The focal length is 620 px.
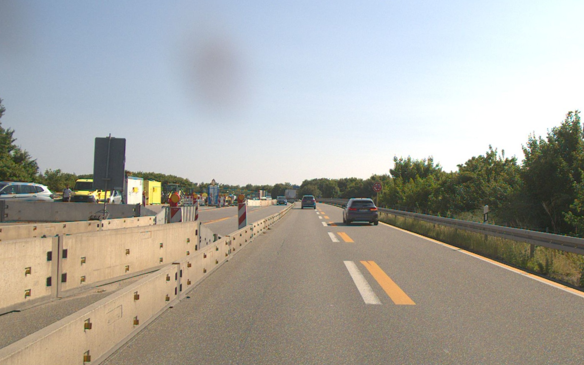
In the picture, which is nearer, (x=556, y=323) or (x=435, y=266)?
(x=556, y=323)

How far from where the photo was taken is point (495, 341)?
6.69 m

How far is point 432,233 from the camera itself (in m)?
25.1

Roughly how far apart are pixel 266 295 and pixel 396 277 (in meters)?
3.27

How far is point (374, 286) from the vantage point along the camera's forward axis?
421 inches

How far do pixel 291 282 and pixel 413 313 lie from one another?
327cm

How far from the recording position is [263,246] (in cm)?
1883

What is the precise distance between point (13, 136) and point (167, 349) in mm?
55620

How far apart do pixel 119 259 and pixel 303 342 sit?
5464mm

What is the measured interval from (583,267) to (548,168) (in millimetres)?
12791

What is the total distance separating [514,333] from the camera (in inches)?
279

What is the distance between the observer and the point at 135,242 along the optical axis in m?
11.6

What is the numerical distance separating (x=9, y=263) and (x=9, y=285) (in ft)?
0.93

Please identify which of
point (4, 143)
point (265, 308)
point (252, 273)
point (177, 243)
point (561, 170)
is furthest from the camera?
point (4, 143)

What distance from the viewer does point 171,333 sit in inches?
276

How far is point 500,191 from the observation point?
30.7 m

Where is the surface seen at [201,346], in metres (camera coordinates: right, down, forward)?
(-0.94, 1.63, 6.51)

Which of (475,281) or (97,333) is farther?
(475,281)

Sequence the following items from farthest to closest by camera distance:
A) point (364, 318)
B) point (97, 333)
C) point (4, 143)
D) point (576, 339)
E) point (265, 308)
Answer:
point (4, 143) → point (265, 308) → point (364, 318) → point (576, 339) → point (97, 333)

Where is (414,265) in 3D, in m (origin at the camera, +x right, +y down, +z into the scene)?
(2.76, 1.80, 13.91)

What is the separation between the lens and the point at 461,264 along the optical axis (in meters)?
14.3

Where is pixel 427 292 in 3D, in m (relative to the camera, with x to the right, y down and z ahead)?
(2.23, 1.72, 10.12)

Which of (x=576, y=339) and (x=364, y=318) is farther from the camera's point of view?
(x=364, y=318)
